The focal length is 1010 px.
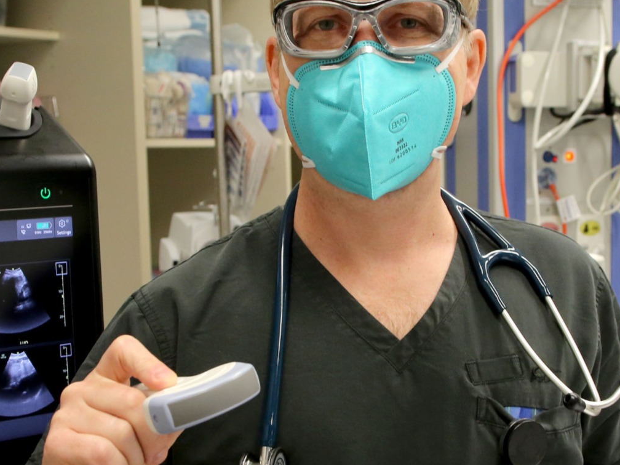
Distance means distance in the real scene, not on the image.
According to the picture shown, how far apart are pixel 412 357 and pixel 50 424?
1.34ft

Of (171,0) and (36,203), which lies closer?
(36,203)

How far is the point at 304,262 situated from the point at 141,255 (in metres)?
1.70

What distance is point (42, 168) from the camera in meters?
1.13

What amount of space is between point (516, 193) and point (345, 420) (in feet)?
4.84

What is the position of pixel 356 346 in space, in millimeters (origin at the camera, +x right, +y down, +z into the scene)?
(51, 125, 1097)

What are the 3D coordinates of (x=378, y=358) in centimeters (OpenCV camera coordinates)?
(8, 14, 109)

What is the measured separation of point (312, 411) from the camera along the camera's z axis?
1.06 meters

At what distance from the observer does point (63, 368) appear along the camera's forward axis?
115 cm

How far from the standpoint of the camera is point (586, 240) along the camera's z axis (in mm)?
2393

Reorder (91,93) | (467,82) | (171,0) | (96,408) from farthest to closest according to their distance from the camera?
(171,0) → (91,93) → (467,82) → (96,408)

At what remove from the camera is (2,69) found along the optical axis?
3.09 meters

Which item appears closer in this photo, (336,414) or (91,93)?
(336,414)

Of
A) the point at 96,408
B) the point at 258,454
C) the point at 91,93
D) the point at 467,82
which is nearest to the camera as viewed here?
the point at 96,408

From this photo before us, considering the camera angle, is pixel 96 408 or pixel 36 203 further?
pixel 36 203

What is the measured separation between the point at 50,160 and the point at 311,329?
349 millimetres

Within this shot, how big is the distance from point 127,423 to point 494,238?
577 millimetres

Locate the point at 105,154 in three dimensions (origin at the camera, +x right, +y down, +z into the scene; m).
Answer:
(-0.56, -0.21, 2.80)

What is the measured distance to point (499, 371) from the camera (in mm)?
1124

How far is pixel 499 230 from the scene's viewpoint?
125cm

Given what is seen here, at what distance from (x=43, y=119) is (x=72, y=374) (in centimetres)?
30

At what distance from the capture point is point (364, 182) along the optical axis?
3.60 feet

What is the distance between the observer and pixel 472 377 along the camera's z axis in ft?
3.64
